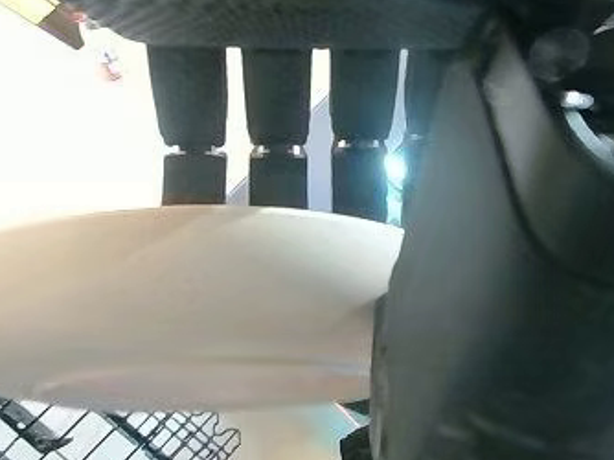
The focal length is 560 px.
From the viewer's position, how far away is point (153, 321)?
0.108m

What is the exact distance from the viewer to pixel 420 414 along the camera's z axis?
75 millimetres

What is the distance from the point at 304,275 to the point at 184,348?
3.0 cm

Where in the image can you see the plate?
[147,306]

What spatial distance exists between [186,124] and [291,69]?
28 millimetres

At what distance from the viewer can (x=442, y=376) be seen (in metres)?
0.068

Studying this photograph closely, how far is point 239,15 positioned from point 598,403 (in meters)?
0.063

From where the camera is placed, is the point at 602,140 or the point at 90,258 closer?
the point at 602,140

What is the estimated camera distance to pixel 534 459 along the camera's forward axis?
2.70 inches

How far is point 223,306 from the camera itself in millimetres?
105

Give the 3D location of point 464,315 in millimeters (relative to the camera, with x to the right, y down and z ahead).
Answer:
(17, 9, 61)

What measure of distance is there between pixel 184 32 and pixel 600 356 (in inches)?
2.63

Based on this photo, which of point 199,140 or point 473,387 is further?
point 199,140

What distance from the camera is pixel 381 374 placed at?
8.9 centimetres

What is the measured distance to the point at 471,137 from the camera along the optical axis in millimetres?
55

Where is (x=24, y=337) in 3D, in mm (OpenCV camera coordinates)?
(-55, 21, 117)

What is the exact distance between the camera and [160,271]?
0.101 metres

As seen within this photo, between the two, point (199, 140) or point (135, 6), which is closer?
point (135, 6)
